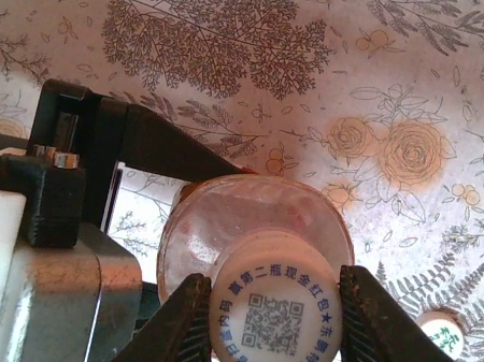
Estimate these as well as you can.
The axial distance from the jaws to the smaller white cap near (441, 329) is 11 cm.
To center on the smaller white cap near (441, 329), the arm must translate right.
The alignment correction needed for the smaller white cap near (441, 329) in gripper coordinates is 11 cm right and 14 cm down.
